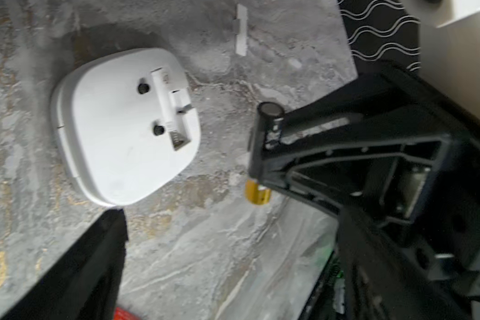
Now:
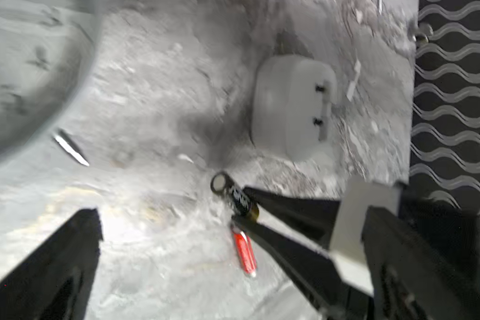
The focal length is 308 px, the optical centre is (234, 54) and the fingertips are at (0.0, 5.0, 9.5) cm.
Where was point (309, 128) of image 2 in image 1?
[151, 141]
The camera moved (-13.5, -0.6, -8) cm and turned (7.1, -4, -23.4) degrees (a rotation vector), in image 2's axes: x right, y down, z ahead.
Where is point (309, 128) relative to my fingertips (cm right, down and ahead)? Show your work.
Match in image 1: (151, 141)
Lens distortion: small
Corrected for the turn = (151, 141) rotated by (-7.1, 4, 23.4) degrees = (135, 143)
Shift in x = 135 - 309 = -174 px
Pixels from centre = 135 - 234 = -99 px
Depth = (focal length × move right - pixels from centre × move ahead) / shift = (308 × (-13.5) - (-99) × (-8)) / (-174) = (-4158 - 792) / (-174) = -4950 / (-174) = 28.4 cm
Right of the camera ≈ 6.9 cm
Down from the camera ≈ 6.4 cm
Offset = (right, down, depth) - fingertips = (6.9, 6.4, 28.4) - (0.0, 5.0, 9.5) = (6.9, 1.4, 18.9) cm
Between the fingers? no
